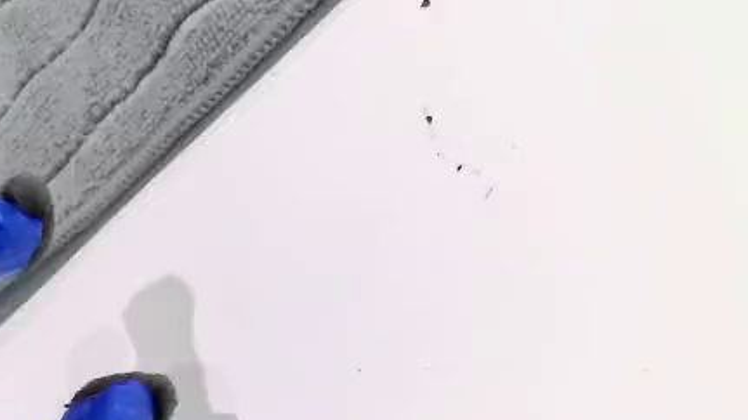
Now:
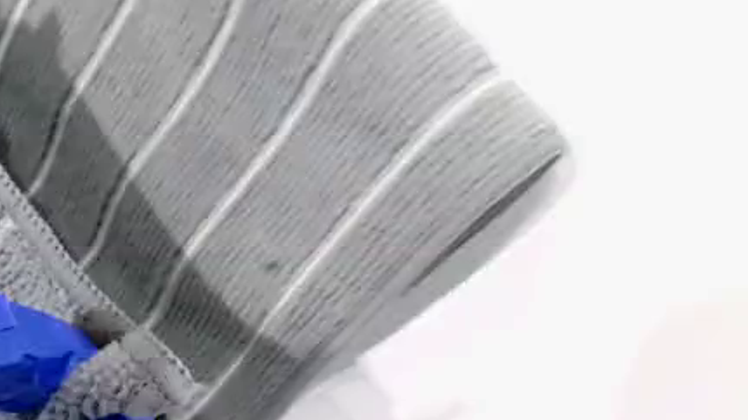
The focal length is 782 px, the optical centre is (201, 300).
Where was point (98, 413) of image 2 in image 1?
moved
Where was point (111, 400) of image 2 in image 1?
moved
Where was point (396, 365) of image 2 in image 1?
[22, 383]
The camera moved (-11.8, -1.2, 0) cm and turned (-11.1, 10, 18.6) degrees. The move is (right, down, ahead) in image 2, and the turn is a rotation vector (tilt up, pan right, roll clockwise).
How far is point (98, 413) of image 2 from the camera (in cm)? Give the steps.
In image 1: it moved, so can't triangulate
Depth by eye ≈ 12.1 cm
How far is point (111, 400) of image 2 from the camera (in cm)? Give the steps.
In image 1: it moved, so can't triangulate
Depth by eye ≈ 12.1 cm
